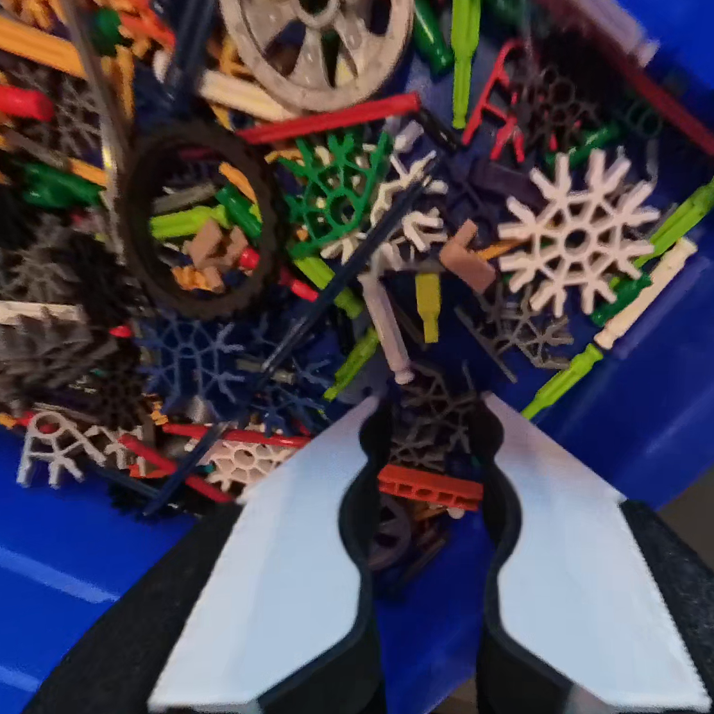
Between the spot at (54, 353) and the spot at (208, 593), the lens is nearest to the spot at (208, 593).
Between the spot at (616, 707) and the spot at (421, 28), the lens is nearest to the spot at (616, 707).
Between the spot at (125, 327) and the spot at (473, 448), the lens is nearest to the spot at (473, 448).
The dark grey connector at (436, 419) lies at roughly 15.5 cm from the camera.
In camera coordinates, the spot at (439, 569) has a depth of 17.1 cm.
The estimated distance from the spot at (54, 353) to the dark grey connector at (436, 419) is 10.9 cm.
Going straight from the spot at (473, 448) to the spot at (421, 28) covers 9.6 cm.
